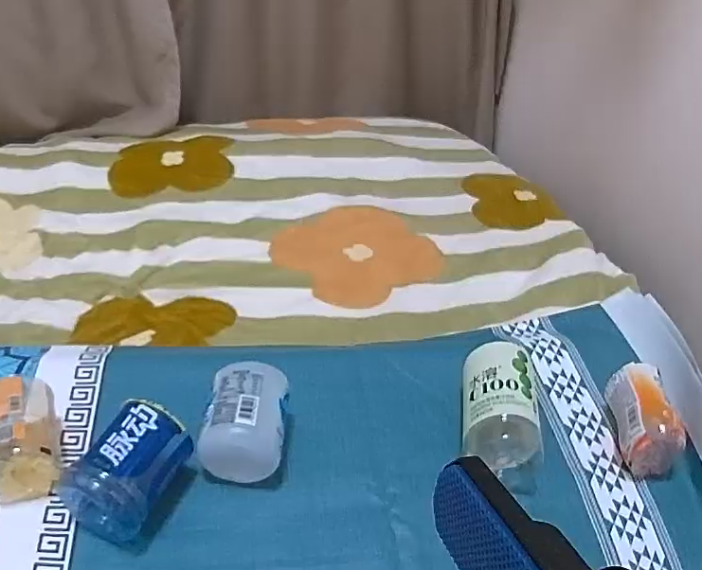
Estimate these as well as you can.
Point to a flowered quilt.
column 159, row 222
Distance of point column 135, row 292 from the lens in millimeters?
868
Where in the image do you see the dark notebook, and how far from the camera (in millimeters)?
no dark notebook in this image
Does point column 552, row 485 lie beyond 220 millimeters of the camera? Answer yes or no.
yes
